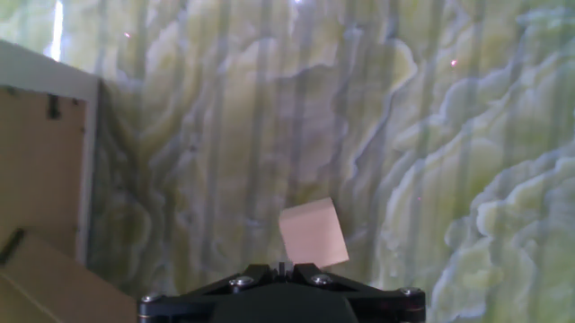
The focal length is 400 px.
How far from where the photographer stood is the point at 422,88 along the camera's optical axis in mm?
384

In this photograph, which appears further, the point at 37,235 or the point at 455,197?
the point at 455,197

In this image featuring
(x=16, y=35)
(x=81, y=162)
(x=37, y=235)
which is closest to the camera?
(x=37, y=235)

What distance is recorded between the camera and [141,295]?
1.346 feet

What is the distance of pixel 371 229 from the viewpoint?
0.393m

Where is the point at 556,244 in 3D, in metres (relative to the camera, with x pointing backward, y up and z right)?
(-0.384, -0.082, 0.251)

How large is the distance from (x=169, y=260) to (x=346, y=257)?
18.0 centimetres

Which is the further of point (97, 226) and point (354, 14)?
point (97, 226)

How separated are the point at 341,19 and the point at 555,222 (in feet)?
0.914

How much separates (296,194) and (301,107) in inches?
3.34

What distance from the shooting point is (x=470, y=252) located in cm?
38.9

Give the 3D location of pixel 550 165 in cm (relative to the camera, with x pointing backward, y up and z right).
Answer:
(-38.1, -0.7, 24.3)

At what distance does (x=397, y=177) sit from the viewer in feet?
1.278

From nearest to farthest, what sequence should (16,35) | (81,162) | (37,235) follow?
(37,235), (81,162), (16,35)

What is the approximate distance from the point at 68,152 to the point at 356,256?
0.274m

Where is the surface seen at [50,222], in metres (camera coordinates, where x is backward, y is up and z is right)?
(-0.316, -0.050, -0.185)

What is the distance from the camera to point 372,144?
0.389m

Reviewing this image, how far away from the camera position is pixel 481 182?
0.385 meters

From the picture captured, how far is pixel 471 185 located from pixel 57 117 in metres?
0.361

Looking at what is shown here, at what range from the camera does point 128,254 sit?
0.409 m

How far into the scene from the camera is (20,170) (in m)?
0.259

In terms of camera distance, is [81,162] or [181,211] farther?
[181,211]

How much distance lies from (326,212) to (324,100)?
0.111 meters
